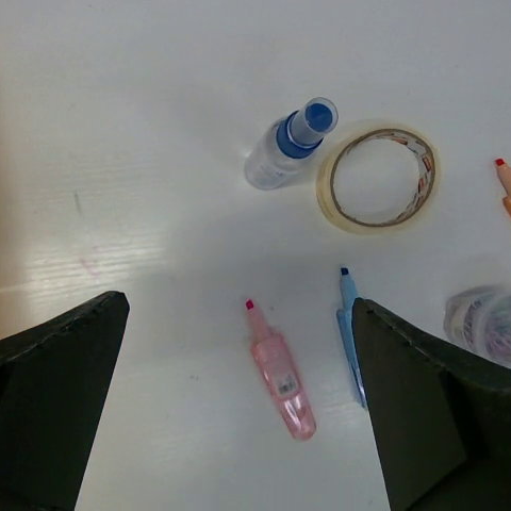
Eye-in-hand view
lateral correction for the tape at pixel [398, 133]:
right
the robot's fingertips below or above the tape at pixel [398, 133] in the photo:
below
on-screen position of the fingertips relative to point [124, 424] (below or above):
above
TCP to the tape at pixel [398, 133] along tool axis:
0.202 meters
